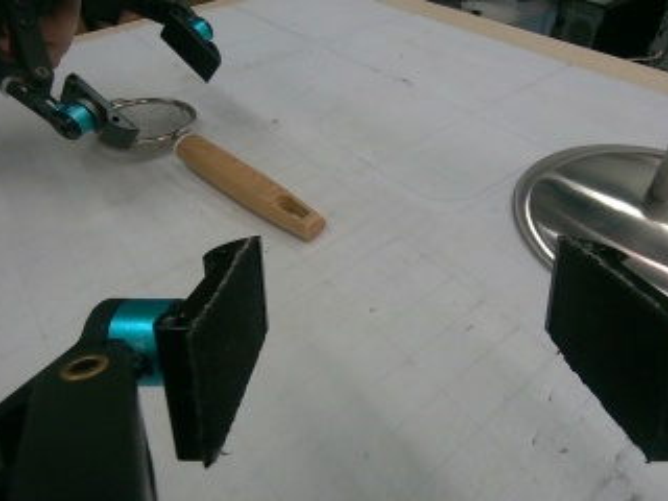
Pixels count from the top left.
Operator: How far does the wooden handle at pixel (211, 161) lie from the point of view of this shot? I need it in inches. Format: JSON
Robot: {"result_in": 10.8}
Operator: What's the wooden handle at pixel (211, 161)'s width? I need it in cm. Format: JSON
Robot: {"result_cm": 2.1}
